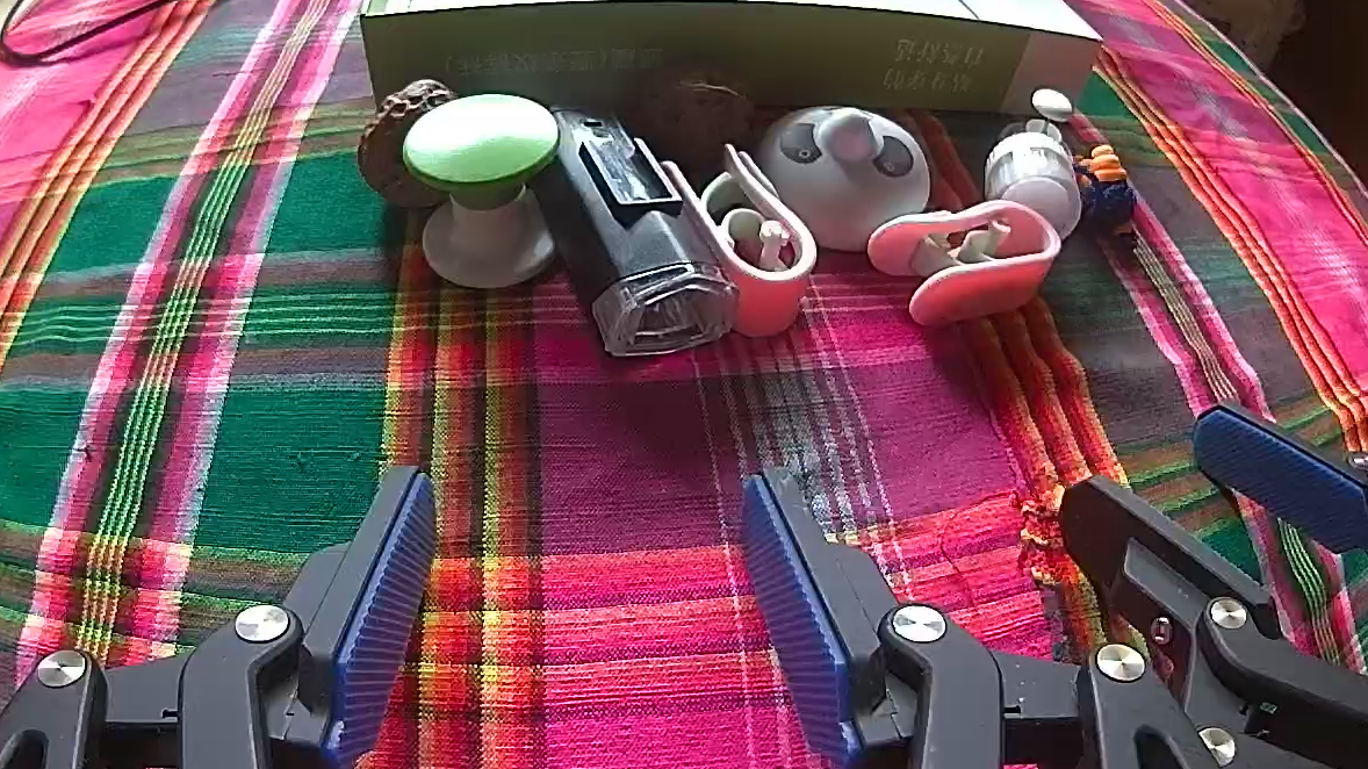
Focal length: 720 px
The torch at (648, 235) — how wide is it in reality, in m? My estimate is 0.029 meters.
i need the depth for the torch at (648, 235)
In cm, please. The camera is 14.0 centimeters from the torch at (648, 235).
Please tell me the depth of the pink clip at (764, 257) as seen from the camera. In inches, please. The camera is 5.8 inches from the pink clip at (764, 257).
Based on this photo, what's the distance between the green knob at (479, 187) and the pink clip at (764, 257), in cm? Just about 6.1 centimeters.
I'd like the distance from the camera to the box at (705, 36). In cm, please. The depth is 18.2 centimeters.
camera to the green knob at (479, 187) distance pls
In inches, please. Roughly 5.4 inches from the viewpoint.
